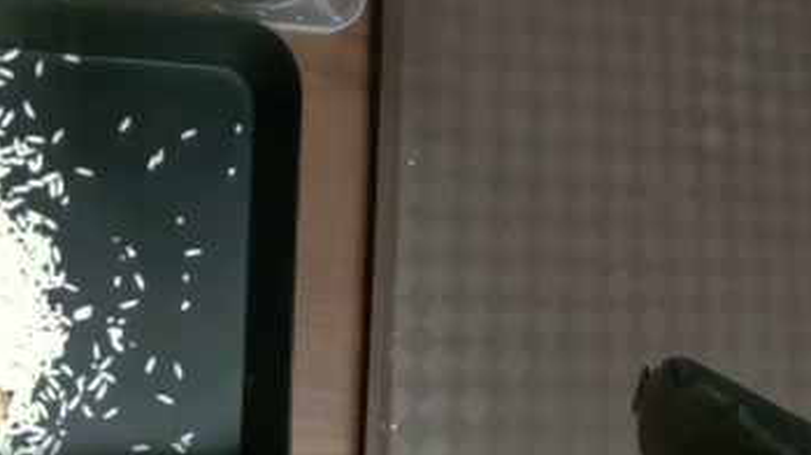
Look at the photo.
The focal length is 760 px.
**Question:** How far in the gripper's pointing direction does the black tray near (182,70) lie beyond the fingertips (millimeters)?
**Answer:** Around 215 mm forward.

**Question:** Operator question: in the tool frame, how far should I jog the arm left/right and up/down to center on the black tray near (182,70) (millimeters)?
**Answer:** You'd move 47 mm left and 37 mm down.

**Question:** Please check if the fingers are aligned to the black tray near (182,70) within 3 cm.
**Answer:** no

